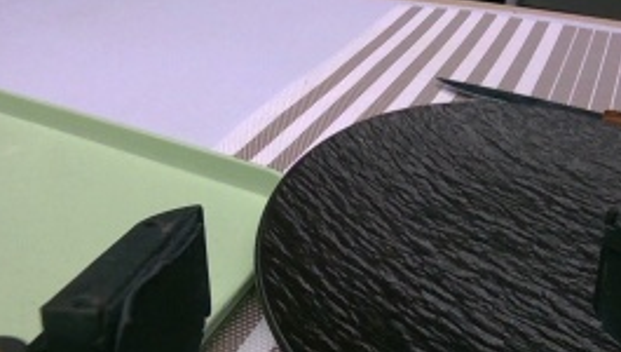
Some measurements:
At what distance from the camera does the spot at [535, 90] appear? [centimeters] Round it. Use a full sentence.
The distance between the lens and the spot at [535, 90] is 33 centimeters.
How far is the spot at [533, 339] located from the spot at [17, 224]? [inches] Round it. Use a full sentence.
The real-world distance between the spot at [533, 339] and the spot at [17, 224] is approximately 9 inches.
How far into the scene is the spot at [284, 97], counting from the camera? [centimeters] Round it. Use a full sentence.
Along the camera's viewing axis, the spot at [284, 97] is 34 centimeters out.
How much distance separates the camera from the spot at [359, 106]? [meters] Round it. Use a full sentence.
From the viewpoint of this photo, the spot at [359, 106] is 0.33 meters away.
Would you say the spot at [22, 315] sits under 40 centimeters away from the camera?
Yes.
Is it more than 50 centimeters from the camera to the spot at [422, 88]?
No.
